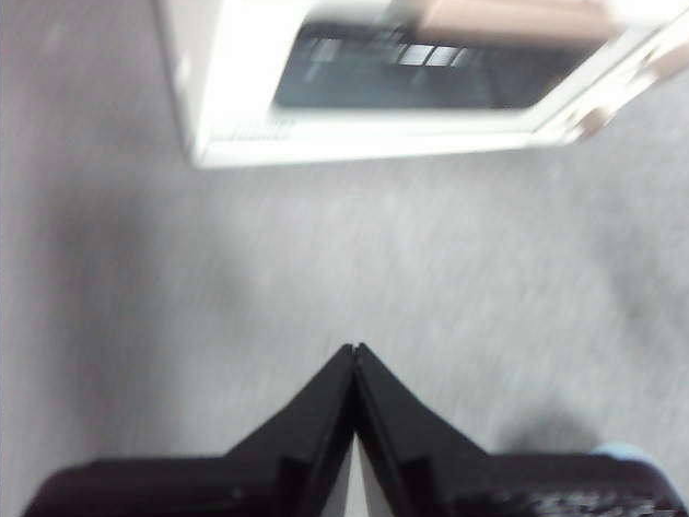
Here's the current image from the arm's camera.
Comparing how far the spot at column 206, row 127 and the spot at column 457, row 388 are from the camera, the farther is the spot at column 457, row 388.
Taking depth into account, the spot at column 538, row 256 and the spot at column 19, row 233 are 16 inches apart.
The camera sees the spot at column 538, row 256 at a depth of 18 inches.
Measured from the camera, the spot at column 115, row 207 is 13 inches away.
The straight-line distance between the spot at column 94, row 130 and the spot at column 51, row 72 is 2 inches.
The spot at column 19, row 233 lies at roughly 12 inches from the camera.
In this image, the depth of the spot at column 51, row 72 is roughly 14 inches.
